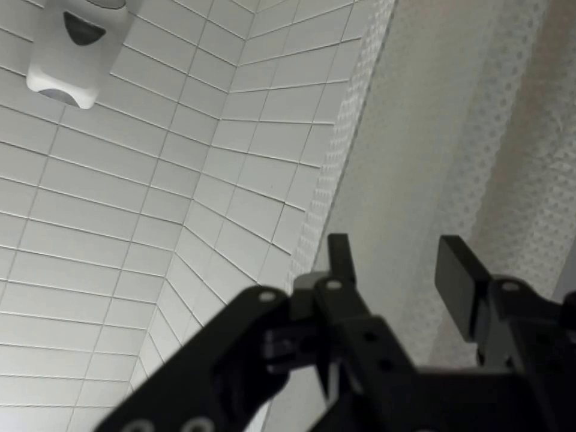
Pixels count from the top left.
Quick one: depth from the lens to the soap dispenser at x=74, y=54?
809 mm.
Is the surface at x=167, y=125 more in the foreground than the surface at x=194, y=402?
No.
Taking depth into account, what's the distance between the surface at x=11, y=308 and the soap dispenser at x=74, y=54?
557 mm.
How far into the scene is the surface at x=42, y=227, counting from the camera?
973 mm.
